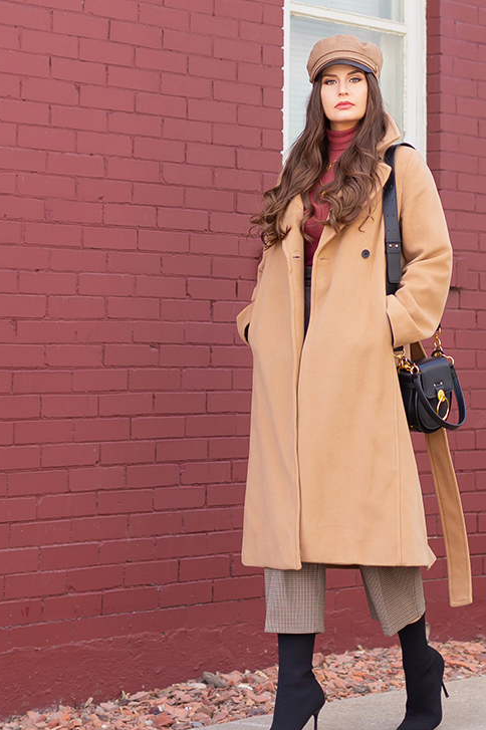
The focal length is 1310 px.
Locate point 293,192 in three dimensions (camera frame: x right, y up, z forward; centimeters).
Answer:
(17, 58, 436)

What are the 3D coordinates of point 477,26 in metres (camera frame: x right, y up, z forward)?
(1.13, 1.63, 6.28)

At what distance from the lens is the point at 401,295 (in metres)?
4.18

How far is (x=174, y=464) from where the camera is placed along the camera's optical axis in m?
5.25

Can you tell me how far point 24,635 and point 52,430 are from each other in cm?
76

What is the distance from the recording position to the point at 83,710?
16.2 ft

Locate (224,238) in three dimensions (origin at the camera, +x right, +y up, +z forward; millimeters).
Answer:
(-77, 524, 5409)

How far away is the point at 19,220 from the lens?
4.81m

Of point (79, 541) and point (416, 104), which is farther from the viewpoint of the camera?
point (416, 104)

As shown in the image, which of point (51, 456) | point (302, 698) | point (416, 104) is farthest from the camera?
point (416, 104)

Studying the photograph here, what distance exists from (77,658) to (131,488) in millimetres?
675

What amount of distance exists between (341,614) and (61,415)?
1.66 m

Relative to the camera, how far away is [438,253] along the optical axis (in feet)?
13.9

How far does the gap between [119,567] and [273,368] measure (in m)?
1.28

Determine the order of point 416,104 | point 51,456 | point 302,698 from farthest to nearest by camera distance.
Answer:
point 416,104, point 51,456, point 302,698

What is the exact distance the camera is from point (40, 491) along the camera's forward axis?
4.86 meters

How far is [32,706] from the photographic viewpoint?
4828 millimetres

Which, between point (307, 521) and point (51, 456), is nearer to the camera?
point (307, 521)

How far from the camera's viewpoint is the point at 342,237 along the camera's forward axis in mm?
4248

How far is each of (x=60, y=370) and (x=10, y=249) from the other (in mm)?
492

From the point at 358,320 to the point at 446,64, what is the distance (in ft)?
7.97

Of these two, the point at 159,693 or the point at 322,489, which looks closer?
the point at 322,489

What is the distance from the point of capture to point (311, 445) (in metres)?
4.16
